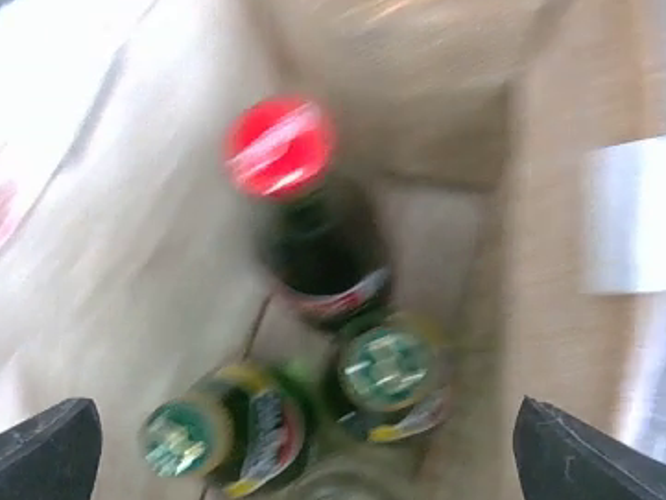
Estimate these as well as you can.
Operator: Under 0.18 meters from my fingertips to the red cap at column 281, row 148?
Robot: Yep
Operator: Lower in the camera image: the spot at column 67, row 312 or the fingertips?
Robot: The fingertips
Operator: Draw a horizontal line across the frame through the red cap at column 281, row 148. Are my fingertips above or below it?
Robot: Below
